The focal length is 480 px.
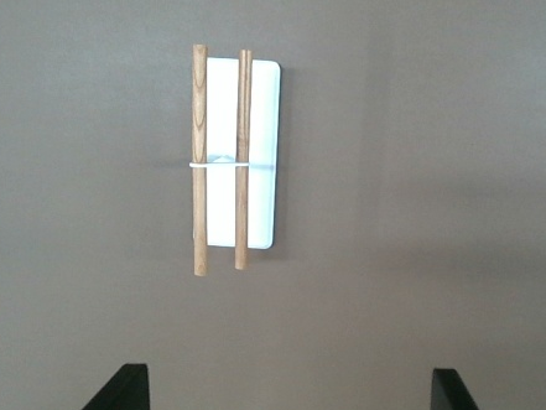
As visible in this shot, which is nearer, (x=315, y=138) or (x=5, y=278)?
(x=315, y=138)

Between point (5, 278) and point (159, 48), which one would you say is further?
point (5, 278)

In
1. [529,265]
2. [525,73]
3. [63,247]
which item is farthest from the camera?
[63,247]

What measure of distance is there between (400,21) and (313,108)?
14.9cm

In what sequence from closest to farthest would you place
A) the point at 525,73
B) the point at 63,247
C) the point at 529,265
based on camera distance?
the point at 525,73 < the point at 529,265 < the point at 63,247

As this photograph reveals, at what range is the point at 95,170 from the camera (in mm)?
655

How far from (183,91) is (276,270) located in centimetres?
26.2

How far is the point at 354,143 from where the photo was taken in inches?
23.93

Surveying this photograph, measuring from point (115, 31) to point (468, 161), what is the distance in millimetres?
473

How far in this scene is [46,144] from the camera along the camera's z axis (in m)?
0.66

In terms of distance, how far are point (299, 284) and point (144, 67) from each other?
0.34 metres

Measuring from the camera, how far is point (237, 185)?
538mm

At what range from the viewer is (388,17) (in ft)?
1.89

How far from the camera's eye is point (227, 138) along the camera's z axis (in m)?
0.62

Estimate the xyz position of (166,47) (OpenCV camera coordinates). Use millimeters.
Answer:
(-131, -196, 617)

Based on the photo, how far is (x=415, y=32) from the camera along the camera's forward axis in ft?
1.89

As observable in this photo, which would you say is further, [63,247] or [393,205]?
[63,247]

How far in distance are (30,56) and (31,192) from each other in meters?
0.17

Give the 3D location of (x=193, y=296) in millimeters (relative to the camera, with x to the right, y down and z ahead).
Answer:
(-107, 126, 670)

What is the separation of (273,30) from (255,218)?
0.24 meters

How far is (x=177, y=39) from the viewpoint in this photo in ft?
2.01

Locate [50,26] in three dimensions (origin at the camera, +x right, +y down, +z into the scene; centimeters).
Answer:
(-27.6, -22.2, 63.0)

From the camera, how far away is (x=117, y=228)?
2.184 feet
